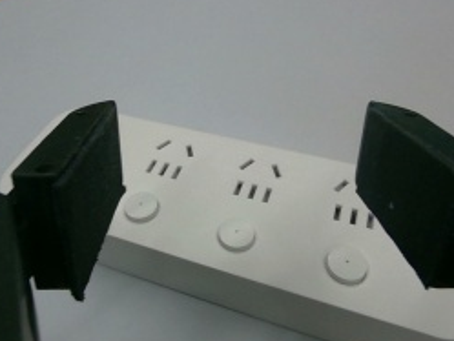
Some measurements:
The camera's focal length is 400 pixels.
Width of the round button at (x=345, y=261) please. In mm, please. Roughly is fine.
14

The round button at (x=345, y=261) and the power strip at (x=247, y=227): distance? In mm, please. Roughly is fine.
39

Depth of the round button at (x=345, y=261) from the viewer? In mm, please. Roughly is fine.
147

